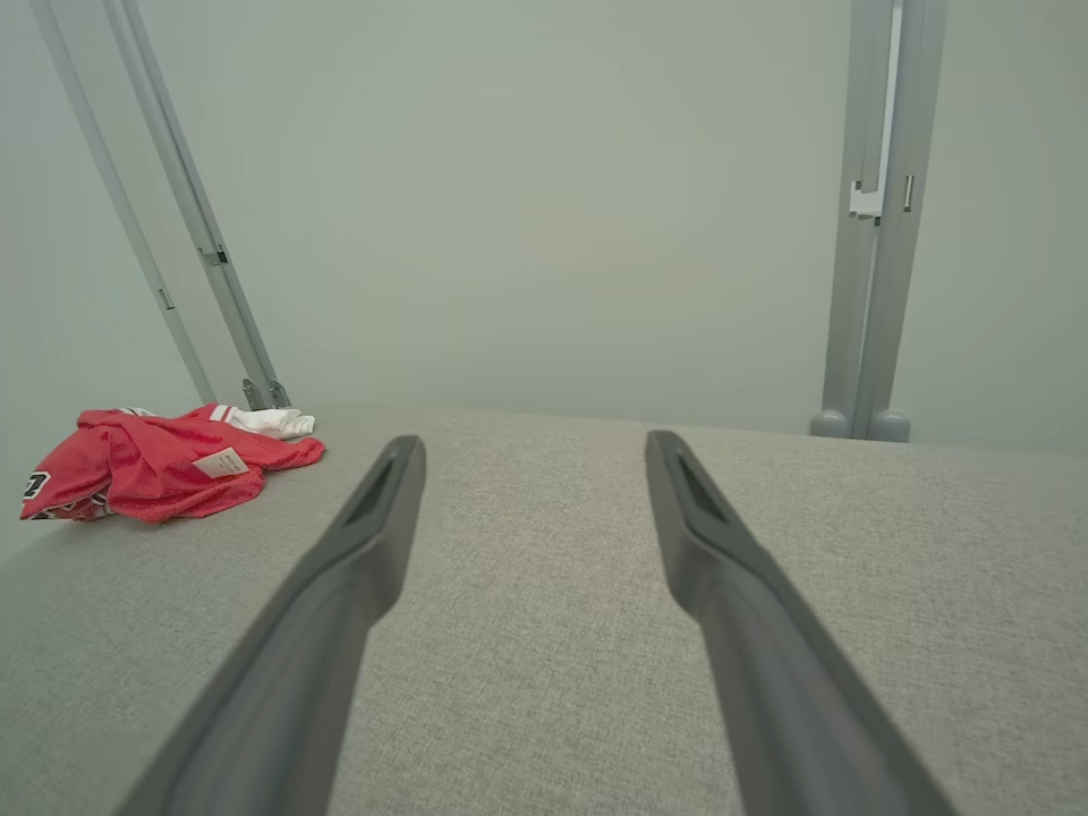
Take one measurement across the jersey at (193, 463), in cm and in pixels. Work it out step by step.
Actual size ≈ 22.4 cm
Edges: (36, 471), (319, 457)
Size in pixels = √((319 − 36)² + (471 − 457)²) = 283 px
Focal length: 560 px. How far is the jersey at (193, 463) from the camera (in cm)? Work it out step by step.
Distance from the camera = focal length × actual size / size in pixels = 560 × 22.4 / 283 = 44.3 cm
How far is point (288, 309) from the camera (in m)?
1.006
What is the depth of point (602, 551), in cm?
32.1
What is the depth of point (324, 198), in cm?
85.9
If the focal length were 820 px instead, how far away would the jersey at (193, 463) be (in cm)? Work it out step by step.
Distance from the camera = focal length × actual size / size in pixels = 820 × 22.4 / 283 = 64.9 cm
